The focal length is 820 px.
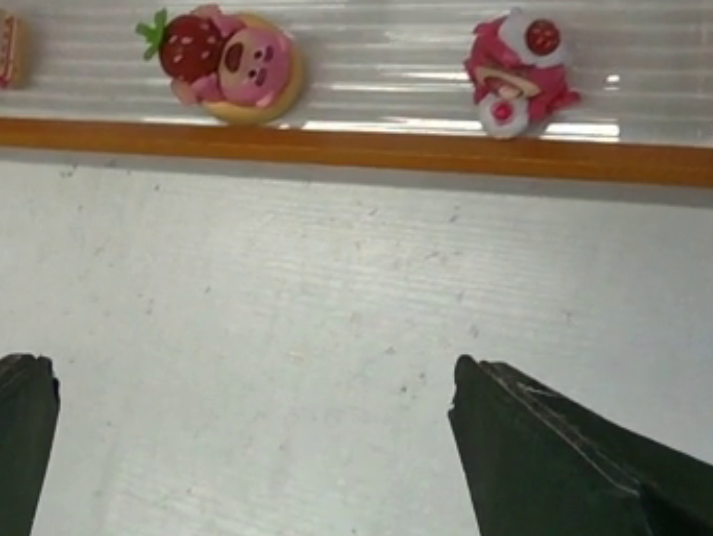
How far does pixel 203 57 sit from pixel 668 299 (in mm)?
224

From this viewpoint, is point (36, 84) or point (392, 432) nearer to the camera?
point (392, 432)

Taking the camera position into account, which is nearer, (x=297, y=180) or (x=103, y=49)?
(x=297, y=180)

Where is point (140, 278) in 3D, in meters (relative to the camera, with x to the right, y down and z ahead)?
(-0.110, 0.005, 0.408)

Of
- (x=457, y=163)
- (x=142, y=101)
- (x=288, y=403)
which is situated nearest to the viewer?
(x=457, y=163)

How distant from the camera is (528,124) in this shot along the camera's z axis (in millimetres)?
358

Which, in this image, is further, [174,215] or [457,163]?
[174,215]

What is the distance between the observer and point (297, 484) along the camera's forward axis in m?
0.378

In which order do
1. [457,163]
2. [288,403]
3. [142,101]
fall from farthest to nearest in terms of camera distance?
[142,101] > [288,403] > [457,163]

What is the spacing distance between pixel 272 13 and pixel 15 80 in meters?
0.151

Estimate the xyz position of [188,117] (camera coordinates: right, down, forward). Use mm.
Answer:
(-86, -77, 410)

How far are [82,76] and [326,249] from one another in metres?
0.170

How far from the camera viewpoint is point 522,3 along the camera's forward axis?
38.1 cm

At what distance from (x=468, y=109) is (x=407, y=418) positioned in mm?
141

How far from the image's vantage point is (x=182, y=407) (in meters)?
0.395

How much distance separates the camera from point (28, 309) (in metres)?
0.421

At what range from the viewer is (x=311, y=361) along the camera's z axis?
38.4cm

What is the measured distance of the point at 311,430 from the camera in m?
0.380

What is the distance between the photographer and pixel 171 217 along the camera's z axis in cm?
40.8

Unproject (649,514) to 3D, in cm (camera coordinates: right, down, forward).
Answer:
(2.6, 2.2, 7.7)

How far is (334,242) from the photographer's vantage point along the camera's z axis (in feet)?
1.272

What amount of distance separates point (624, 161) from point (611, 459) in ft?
0.877

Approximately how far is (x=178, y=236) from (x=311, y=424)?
0.374 feet
